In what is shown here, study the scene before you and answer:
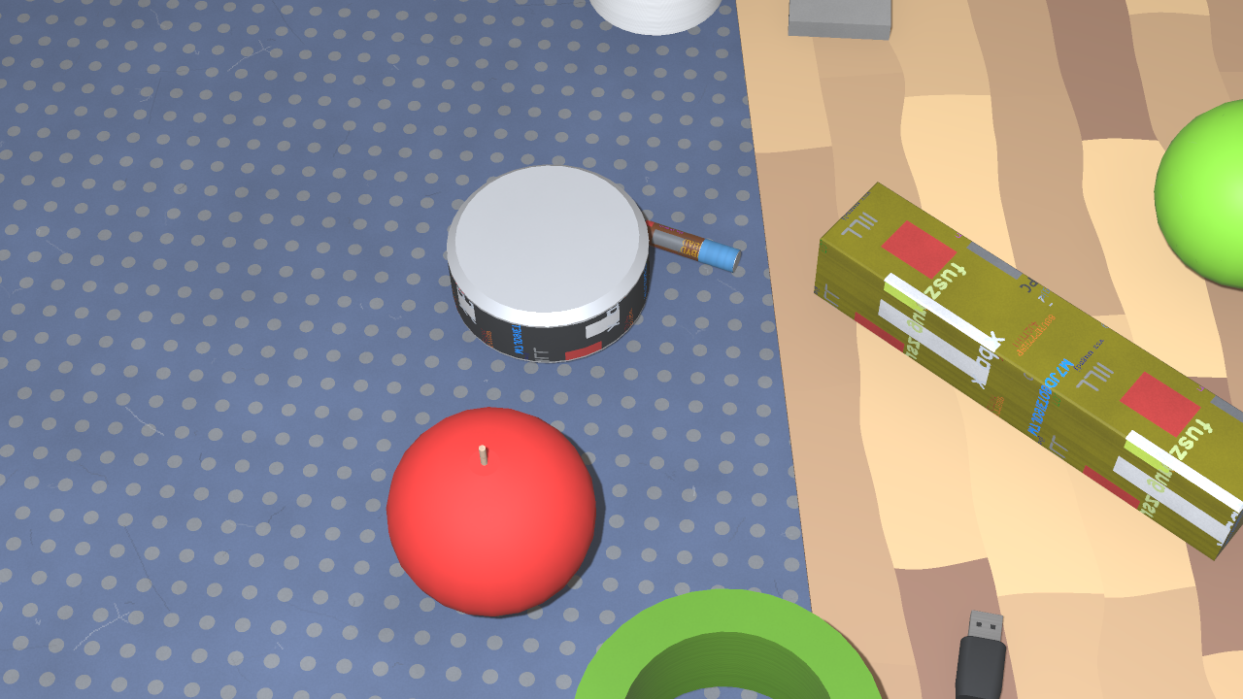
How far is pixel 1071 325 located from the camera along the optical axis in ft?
2.47

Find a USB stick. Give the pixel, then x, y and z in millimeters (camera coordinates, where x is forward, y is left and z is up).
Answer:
(981, 658), at (709, -134, -116)

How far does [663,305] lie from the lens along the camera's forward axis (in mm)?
815

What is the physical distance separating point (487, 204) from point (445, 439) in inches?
5.54

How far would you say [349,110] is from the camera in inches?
34.62

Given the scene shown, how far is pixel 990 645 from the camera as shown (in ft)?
2.33

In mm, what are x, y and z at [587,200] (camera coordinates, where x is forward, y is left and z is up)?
(803, 14, 63)

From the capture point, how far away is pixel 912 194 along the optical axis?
0.84 metres

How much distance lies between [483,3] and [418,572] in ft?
1.09

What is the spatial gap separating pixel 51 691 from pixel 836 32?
0.46 meters

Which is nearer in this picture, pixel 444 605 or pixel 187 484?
pixel 444 605

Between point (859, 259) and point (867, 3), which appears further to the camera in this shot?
point (867, 3)

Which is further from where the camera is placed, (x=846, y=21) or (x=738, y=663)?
(x=846, y=21)

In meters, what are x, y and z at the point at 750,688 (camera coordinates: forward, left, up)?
(0.712, -0.048, -0.127)

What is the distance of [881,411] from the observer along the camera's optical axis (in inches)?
30.74

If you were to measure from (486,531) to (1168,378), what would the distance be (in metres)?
0.27

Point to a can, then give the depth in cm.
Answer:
(549, 263), 78.5 cm

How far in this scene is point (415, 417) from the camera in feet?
2.58

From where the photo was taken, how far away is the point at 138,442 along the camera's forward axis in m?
0.78
